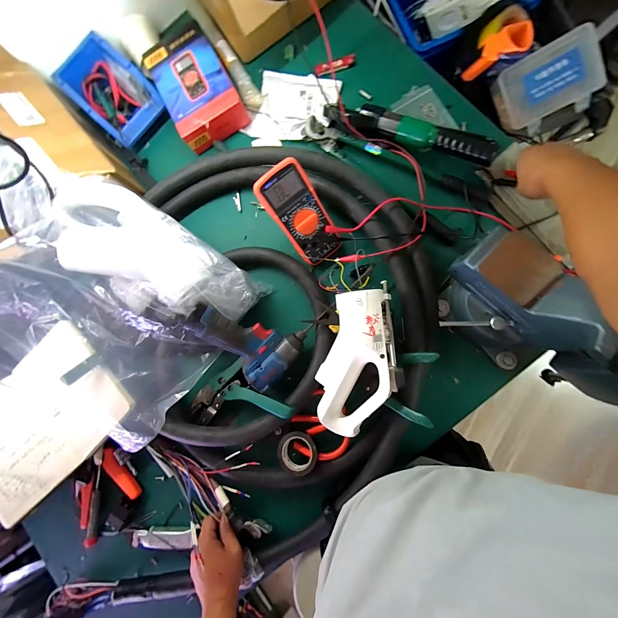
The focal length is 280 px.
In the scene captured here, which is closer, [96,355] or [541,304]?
[541,304]

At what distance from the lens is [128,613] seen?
548mm

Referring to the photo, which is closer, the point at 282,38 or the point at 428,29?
the point at 282,38

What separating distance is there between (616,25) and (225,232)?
1.77 metres

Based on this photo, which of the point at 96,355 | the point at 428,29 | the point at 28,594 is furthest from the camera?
the point at 28,594

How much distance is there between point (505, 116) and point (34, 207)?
0.92m

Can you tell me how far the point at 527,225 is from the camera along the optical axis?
0.48 m

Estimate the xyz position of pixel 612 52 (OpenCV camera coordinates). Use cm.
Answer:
(129.4, -109.4, 117.6)

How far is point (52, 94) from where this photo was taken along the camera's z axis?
49.3 centimetres

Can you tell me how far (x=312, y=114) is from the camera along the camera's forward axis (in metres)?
0.54

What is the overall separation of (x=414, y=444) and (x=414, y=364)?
0.479ft

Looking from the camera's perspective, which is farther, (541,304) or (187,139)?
(187,139)

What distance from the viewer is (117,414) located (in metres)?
0.47

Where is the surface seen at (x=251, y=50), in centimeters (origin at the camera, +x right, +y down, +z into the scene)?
(-11.4, -51.6, 55.2)

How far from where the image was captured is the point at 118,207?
457 mm

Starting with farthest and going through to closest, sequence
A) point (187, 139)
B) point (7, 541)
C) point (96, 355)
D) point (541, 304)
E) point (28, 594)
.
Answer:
1. point (7, 541)
2. point (28, 594)
3. point (187, 139)
4. point (96, 355)
5. point (541, 304)

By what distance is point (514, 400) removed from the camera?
46.30 inches

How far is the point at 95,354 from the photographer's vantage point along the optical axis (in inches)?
18.56

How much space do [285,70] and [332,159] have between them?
0.812 ft

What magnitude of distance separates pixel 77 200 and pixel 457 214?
0.64 meters

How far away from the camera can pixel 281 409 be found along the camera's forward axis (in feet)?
1.48

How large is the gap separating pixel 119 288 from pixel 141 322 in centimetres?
6.4

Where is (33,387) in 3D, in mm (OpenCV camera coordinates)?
(-481, 138, 483)
